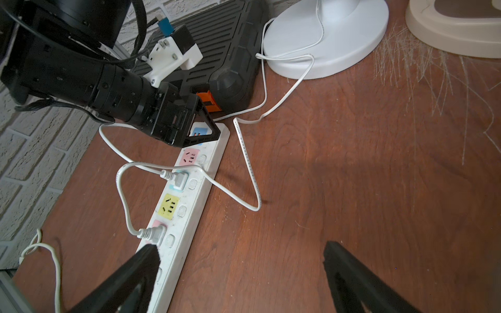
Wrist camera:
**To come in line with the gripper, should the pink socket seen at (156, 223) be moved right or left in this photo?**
right

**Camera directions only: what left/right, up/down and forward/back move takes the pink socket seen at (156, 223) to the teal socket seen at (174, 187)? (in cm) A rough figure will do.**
right by 2 centimeters, then up by 5 centimeters, then forward by 1 centimeter

